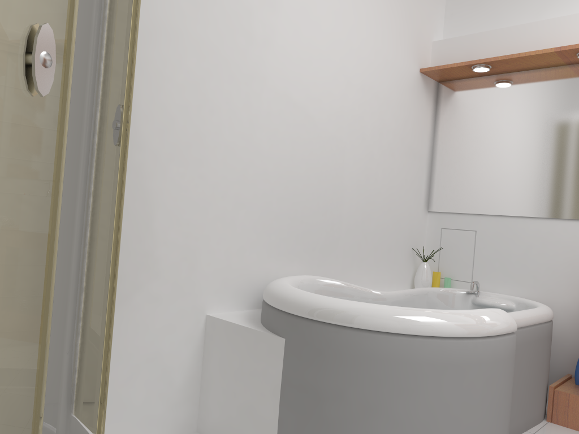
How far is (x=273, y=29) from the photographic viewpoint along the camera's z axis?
2.27 meters

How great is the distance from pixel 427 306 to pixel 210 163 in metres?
1.65

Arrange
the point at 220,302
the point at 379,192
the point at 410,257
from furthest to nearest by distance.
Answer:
the point at 410,257 > the point at 379,192 > the point at 220,302

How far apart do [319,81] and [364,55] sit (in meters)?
0.44

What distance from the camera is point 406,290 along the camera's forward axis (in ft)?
9.22

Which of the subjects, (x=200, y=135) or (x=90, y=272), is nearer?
(x=90, y=272)

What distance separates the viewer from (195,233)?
6.62ft

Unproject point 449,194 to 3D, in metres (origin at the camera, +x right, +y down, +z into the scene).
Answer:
(1.06, -0.15, 3.33)

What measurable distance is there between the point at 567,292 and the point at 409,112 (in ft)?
4.59

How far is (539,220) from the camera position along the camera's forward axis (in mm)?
2945

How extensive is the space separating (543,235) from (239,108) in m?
1.95

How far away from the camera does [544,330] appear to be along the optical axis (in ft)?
8.10

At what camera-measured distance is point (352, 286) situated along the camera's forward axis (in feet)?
8.25

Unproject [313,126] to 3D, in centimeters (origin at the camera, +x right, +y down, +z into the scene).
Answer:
(12, -45, 250)

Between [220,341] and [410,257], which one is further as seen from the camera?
[410,257]

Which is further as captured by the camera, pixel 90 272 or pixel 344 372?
pixel 344 372

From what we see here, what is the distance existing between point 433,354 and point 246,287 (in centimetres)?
93

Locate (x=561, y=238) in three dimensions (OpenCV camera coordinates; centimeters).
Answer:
(155, 12, 286)

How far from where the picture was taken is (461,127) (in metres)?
3.30

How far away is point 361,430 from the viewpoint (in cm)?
159

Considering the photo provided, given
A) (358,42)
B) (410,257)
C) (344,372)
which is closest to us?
(344,372)

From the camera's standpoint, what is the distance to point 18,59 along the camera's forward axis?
2.38 ft

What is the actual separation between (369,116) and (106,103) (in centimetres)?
177
